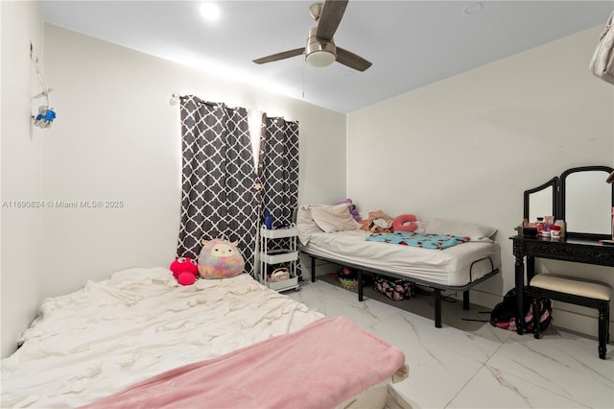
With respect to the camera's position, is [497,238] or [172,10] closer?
[172,10]

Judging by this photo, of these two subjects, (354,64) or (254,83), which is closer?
(354,64)

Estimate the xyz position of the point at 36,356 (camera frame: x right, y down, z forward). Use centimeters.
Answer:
(-133, 75, 128)

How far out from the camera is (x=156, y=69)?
2689 mm

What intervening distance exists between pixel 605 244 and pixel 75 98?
444 centimetres

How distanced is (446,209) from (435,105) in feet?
4.47

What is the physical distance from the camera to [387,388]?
45.4 inches

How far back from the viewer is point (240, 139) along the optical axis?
127 inches

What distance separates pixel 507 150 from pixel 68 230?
432cm

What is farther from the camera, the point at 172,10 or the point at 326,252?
the point at 326,252

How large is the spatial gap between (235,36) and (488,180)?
3031 millimetres

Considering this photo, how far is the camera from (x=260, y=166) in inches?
134

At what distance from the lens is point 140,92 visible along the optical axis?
2.60 metres

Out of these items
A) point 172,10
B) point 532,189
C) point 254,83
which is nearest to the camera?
point 172,10

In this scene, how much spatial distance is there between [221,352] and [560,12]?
3.48 meters

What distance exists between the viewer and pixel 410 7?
2.02m

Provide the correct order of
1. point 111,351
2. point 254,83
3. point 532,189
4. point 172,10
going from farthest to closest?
point 254,83, point 532,189, point 172,10, point 111,351

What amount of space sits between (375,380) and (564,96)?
312 centimetres

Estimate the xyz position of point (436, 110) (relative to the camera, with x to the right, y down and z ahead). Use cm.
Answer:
(168, -121, 337)

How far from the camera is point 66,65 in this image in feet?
7.32

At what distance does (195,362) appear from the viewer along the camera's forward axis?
1.20 metres

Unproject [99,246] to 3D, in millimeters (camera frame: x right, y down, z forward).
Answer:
(-1888, 379, 2365)

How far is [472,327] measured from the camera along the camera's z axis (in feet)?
7.96
